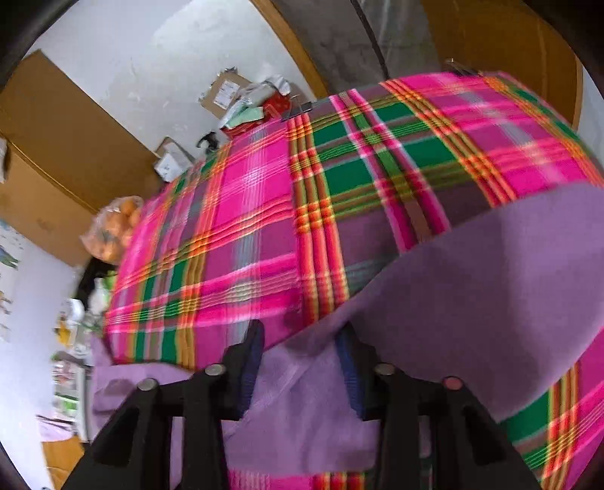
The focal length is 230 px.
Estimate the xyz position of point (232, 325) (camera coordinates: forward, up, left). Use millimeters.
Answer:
(181, -50, 55)

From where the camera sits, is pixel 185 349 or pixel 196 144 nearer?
pixel 185 349

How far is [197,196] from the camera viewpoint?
1.102ft

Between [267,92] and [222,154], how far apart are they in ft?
2.002

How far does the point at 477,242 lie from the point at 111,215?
36.25 inches

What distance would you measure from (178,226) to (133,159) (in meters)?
1.087

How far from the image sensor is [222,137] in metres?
1.068

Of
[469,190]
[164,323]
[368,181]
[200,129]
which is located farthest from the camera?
[200,129]

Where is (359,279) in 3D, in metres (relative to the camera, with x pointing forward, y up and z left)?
(0.151, -0.010, -0.040)

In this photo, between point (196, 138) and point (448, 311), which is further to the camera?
point (196, 138)

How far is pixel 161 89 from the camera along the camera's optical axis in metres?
0.754

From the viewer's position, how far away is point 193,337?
0.646ft

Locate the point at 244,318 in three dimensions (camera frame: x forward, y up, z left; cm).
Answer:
(17.9, -4.3, 4.4)

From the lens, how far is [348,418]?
3.91 inches

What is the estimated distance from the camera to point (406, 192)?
0.539 ft

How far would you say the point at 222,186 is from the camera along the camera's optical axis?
306mm

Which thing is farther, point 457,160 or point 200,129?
point 200,129

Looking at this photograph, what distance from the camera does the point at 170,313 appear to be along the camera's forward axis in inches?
9.08

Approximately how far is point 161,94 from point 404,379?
136.9 centimetres

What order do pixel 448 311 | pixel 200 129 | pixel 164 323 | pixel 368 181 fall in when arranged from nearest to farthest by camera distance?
pixel 448 311 → pixel 368 181 → pixel 164 323 → pixel 200 129

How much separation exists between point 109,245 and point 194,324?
0.718 m

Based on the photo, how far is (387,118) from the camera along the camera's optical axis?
8.62 inches

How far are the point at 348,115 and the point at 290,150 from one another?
0.308 ft
